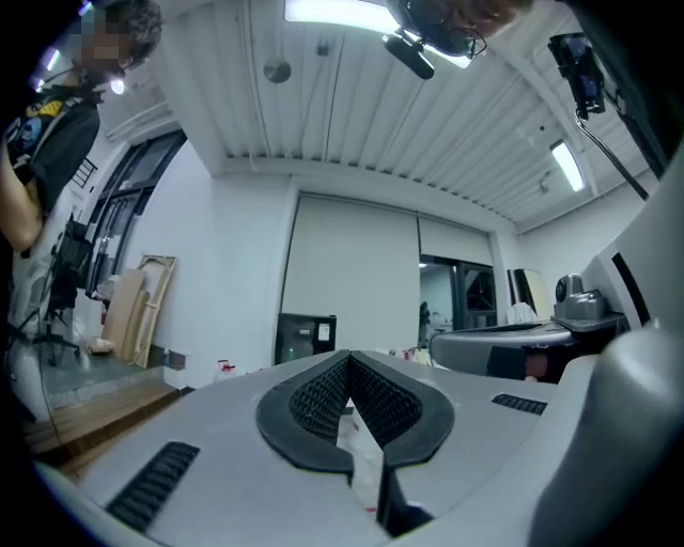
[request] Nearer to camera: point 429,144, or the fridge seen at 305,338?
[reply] fridge seen at 305,338
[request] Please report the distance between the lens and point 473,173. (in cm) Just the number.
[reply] 173.1
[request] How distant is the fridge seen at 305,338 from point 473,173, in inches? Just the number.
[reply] 114.8
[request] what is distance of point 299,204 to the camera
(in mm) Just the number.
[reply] 2014
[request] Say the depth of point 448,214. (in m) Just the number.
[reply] 2.283
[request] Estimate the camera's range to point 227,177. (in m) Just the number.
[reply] 1.741
